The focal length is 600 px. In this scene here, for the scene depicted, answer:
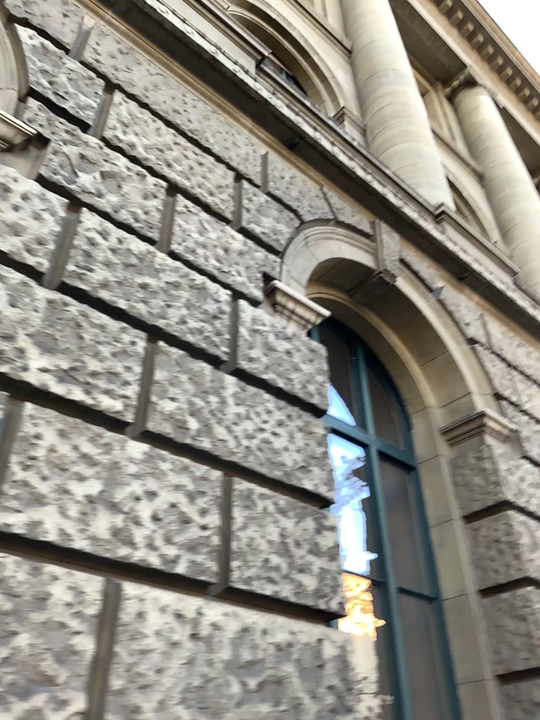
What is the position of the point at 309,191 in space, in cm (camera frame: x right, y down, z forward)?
(30, -118, 441)

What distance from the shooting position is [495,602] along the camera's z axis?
378cm

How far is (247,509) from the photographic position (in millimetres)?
2502

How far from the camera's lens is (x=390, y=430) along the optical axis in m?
4.86

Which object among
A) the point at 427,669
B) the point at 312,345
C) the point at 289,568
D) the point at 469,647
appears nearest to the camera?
the point at 289,568

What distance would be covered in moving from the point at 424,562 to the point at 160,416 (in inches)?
115

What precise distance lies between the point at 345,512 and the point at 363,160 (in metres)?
2.83

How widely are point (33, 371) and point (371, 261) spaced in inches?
124

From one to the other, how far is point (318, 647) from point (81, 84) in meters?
2.90

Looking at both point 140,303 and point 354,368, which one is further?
point 354,368

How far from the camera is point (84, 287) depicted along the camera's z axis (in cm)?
246

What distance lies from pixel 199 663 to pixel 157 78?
3.22 meters

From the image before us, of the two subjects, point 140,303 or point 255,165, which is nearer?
point 140,303

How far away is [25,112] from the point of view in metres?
2.71

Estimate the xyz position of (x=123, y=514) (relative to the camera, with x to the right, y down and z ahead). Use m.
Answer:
(-0.50, 0.56, 2.08)

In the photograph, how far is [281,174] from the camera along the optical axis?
4.24 m

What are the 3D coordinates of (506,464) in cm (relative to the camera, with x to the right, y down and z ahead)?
(165, 78, 420)

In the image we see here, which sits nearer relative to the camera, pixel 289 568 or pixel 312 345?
pixel 289 568

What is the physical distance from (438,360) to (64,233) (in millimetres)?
3268

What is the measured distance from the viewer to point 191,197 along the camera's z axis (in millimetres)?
3318

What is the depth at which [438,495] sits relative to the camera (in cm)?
440

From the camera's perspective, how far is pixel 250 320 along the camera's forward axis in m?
3.15

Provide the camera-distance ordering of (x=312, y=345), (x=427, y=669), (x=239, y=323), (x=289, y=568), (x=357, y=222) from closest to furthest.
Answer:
(x=289, y=568), (x=239, y=323), (x=312, y=345), (x=427, y=669), (x=357, y=222)
